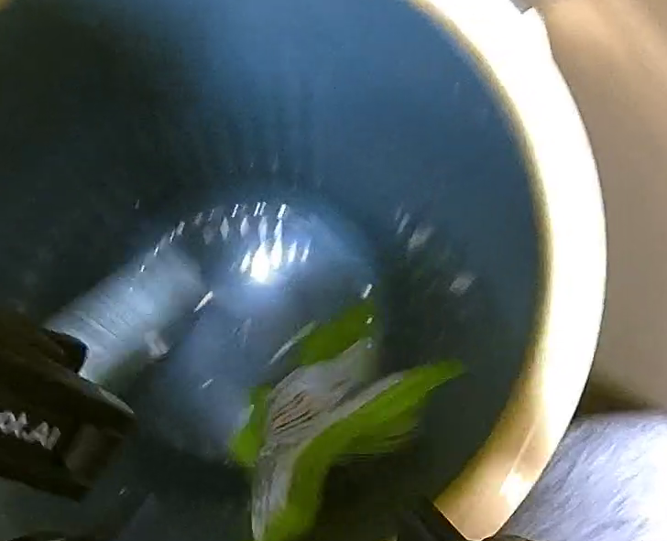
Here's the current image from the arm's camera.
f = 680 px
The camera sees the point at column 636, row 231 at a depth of 27.0 centimeters.
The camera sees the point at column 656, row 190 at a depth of 24.4 centimeters.
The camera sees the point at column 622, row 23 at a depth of 21.1 centimeters.
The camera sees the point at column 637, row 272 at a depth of 28.5 centimeters.
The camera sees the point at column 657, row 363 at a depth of 30.0 centimeters.
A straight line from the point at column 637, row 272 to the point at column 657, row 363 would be 4.9 centimeters long.
